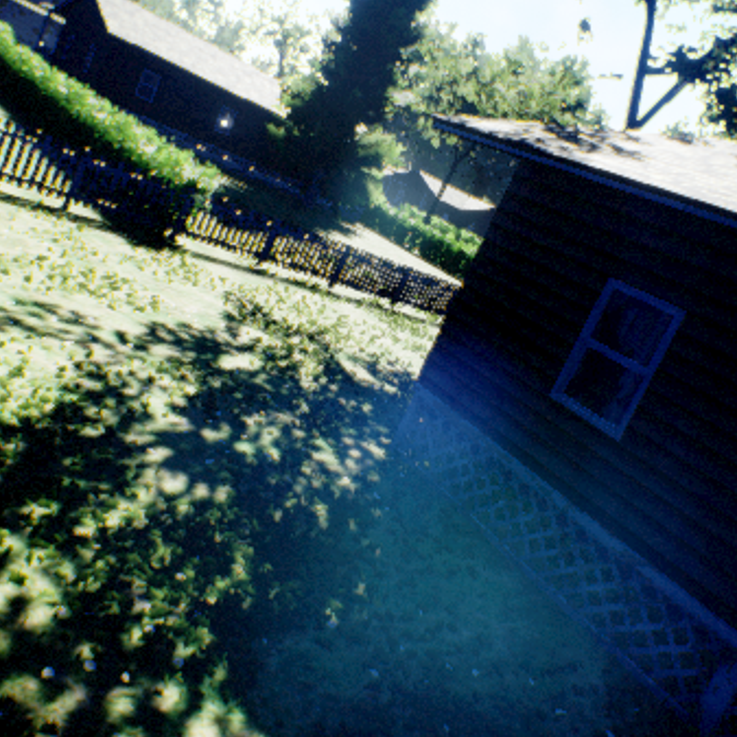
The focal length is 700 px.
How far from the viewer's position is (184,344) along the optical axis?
421 inches

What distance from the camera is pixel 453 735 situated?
5.37m

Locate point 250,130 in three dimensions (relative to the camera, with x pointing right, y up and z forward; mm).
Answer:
(-7386, 15069, 43112)

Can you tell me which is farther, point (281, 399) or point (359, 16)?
point (359, 16)

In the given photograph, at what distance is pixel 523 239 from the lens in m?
9.00

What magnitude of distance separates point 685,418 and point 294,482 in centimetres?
426

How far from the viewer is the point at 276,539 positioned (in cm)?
674

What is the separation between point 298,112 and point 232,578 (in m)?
39.3

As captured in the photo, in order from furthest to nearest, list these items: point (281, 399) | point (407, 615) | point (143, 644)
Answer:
point (281, 399) > point (407, 615) > point (143, 644)

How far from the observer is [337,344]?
1466 centimetres

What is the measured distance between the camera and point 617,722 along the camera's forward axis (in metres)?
6.45

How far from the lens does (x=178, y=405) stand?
8604 millimetres

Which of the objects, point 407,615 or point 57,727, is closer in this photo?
point 57,727

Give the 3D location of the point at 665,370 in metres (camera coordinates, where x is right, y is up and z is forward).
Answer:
(3.20, -0.01, 7.38)

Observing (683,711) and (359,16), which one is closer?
(683,711)

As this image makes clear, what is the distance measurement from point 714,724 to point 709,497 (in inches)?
79.6

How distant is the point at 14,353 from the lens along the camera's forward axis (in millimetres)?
8047

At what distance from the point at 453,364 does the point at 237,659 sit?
210 inches

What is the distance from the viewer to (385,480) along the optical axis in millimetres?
9213

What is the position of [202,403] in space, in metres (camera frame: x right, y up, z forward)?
(-2.03, -0.39, 8.82)

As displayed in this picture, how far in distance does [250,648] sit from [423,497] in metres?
4.22

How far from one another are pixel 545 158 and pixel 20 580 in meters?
6.15

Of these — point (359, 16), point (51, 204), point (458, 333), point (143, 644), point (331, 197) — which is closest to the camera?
point (143, 644)
